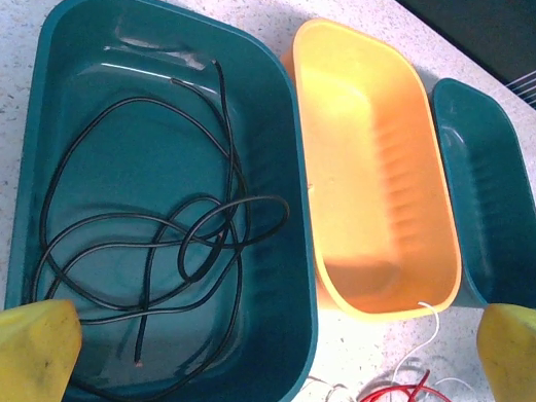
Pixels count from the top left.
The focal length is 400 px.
<question>if the hand moves 10 cm straight ahead, does it still fall short of the dark teal tray at (x=110, y=43)
True or false?</question>
<answer>True</answer>
<question>right of the claw: the dark teal tray at (x=110, y=43)? True or false?</question>
<answer>False</answer>
<question>Does the orange bin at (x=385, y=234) lie closer than 24 cm to the tips of the claw? True or false?</question>
<answer>False</answer>
